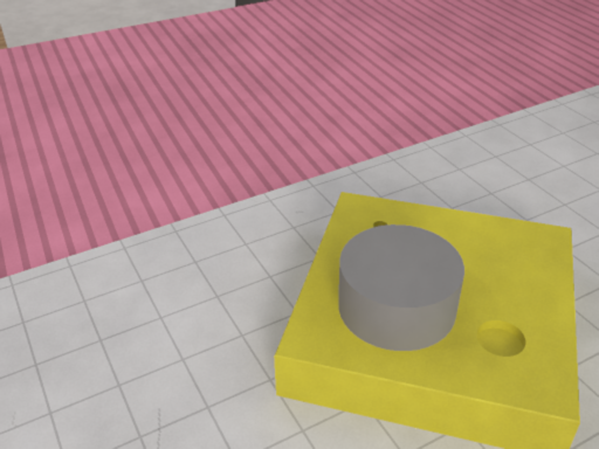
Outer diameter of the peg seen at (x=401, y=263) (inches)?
~1.9 inches

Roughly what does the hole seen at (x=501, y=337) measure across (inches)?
~0.7 inches

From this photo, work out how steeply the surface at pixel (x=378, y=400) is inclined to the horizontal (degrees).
~90°

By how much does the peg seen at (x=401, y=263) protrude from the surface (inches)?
~0.9 inches

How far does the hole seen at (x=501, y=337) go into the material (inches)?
~0.2 inches

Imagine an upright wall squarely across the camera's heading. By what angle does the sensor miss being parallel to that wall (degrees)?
~39°

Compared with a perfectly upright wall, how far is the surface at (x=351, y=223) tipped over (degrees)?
~90°

